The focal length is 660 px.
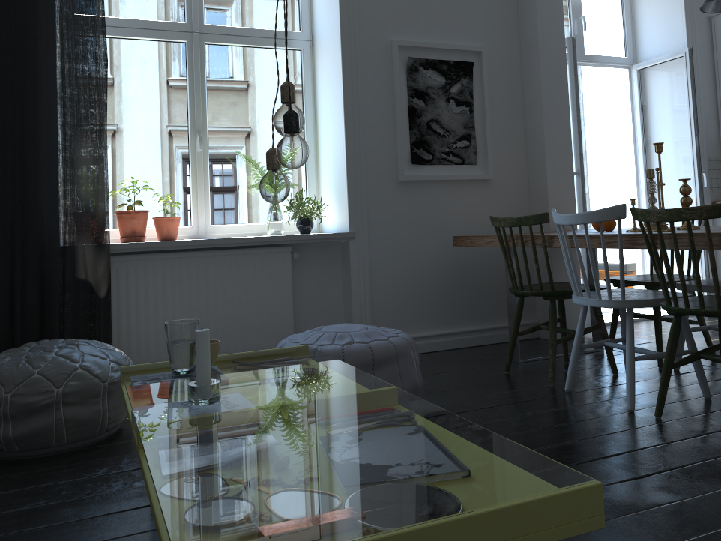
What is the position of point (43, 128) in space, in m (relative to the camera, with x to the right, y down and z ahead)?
(-1.55, -0.69, 3.18)

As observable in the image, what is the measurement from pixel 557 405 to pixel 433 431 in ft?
17.4

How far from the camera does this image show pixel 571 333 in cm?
336

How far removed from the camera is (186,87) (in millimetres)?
4034

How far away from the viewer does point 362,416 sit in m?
8.15

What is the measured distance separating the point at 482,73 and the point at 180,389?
5598 millimetres

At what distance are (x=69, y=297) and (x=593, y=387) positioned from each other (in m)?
2.55

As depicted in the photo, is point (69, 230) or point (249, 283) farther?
point (249, 283)

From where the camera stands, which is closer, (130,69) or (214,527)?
(130,69)

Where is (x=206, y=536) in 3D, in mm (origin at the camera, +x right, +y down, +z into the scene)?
(-2090, 3574, 9488)

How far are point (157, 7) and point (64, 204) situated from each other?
1493 millimetres

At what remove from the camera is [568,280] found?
437 centimetres

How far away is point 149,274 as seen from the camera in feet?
11.7

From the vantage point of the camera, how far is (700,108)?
5.05 m

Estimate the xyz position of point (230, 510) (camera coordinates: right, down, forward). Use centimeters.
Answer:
(-175, 321, 938)

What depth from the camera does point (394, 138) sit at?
406 cm

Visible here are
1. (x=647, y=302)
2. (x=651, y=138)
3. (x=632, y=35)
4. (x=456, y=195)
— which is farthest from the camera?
(x=651, y=138)

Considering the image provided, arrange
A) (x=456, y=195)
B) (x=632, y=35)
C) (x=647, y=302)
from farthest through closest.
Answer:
(x=632, y=35) > (x=456, y=195) > (x=647, y=302)

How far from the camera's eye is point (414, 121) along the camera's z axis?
4.11 meters

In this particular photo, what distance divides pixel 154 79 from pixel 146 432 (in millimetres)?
5924

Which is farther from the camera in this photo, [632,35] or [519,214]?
[632,35]

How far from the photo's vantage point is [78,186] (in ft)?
10.7

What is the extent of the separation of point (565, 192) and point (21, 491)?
346cm
